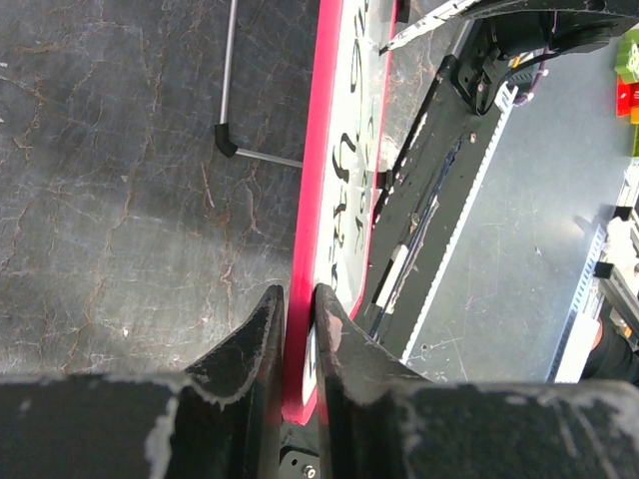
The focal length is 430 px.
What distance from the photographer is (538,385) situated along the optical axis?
34mm

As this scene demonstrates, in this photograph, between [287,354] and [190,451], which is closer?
[190,451]

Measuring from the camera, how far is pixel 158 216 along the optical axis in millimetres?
301

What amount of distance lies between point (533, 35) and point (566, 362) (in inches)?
20.85

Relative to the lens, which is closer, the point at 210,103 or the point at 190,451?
the point at 190,451

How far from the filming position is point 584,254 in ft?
2.395

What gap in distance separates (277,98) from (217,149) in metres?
0.068

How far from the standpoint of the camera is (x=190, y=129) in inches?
12.14

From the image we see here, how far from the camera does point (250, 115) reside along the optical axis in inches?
13.24

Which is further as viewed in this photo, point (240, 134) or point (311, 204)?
point (240, 134)

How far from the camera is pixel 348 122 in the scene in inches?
6.48

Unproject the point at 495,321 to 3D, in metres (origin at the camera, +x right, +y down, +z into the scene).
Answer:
(0.236, 0.111, 0.585)

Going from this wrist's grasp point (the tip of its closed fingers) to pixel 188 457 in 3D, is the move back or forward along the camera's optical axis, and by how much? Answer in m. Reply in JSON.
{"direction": "back", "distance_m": 0.110}

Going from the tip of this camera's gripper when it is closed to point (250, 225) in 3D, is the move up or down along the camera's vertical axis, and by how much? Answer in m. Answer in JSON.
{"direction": "up", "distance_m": 0.031}

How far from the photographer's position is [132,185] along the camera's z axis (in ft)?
0.945

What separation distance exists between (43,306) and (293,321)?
0.216 meters

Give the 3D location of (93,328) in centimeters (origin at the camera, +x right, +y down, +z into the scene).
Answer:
(-15.2, 6.0, 28.3)

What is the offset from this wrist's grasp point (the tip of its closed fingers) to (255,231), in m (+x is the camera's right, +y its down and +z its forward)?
(-0.045, -0.026, 0.201)

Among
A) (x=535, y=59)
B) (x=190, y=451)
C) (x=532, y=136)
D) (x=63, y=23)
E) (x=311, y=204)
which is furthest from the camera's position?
(x=532, y=136)

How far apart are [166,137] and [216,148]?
0.038 metres

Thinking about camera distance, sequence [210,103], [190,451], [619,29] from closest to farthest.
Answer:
[190,451], [210,103], [619,29]

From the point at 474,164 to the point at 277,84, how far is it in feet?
0.910

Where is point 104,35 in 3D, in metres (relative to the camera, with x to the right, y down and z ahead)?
(-0.137, -0.130, 0.268)

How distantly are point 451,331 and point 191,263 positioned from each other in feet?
1.120

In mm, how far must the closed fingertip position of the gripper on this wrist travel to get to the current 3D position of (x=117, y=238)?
189

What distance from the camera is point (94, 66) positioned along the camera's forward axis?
0.875 feet

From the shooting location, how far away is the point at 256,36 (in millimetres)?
332
